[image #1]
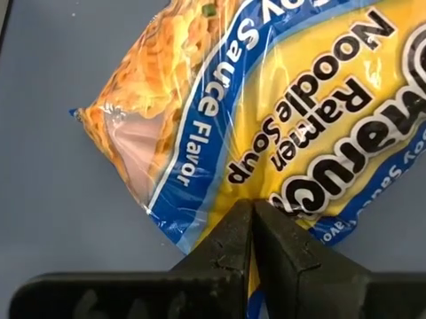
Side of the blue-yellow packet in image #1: right.
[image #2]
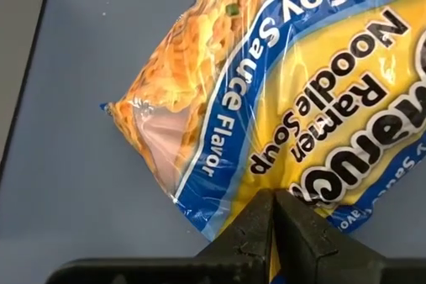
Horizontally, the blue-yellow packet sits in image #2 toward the right.
